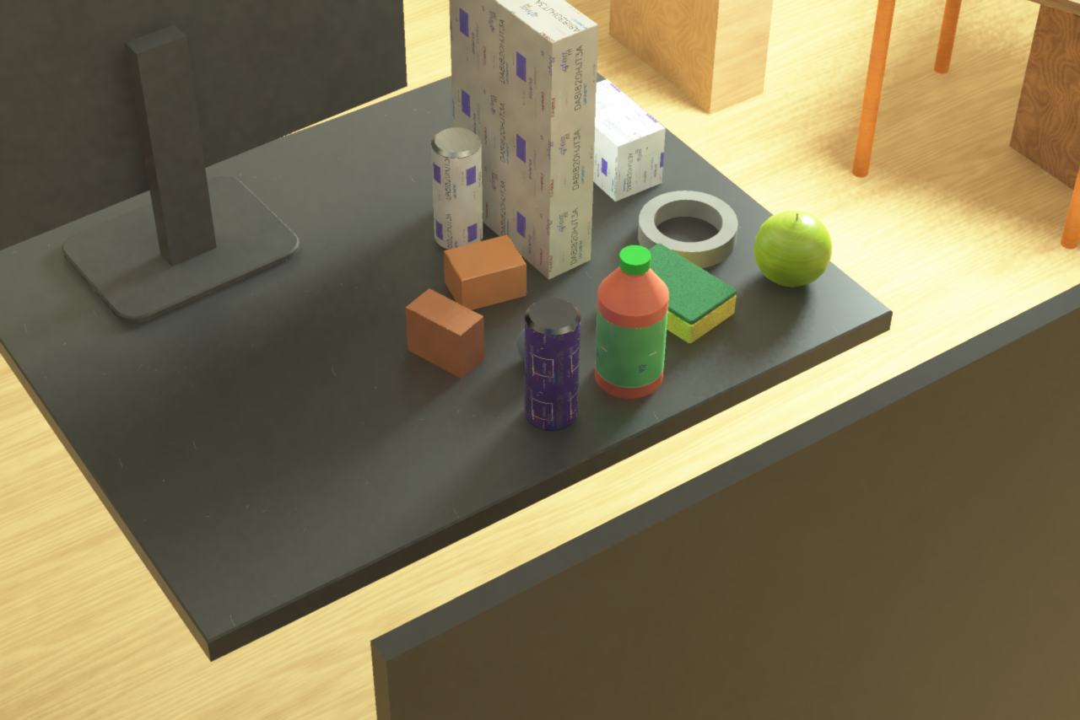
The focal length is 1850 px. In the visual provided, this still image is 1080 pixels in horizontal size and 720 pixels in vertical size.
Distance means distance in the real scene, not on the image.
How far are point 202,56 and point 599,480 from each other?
3.396 ft

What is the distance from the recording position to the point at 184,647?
2.465 m

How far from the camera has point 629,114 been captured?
6.854 feet

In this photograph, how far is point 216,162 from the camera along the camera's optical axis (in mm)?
1982

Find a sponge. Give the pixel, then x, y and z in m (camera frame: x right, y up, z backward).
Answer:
[691,294], at (0.158, 0.068, -1.928)

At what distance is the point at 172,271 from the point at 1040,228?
170.2 centimetres

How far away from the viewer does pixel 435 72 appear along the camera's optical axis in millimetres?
3474

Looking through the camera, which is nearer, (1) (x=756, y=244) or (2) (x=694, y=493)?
(2) (x=694, y=493)

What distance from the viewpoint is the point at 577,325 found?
1.744 meters

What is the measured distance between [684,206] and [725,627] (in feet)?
2.549

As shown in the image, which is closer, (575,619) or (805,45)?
(575,619)

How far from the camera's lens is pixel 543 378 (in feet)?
5.816

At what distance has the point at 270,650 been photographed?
246.2 centimetres

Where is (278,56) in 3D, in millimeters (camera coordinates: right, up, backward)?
(-276, 321, -1953)

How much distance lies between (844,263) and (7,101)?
5.393 ft

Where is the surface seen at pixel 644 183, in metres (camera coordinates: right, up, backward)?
(0.119, 0.201, -2.105)

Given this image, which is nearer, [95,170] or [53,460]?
[95,170]

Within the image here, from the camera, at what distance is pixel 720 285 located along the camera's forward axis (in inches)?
76.37
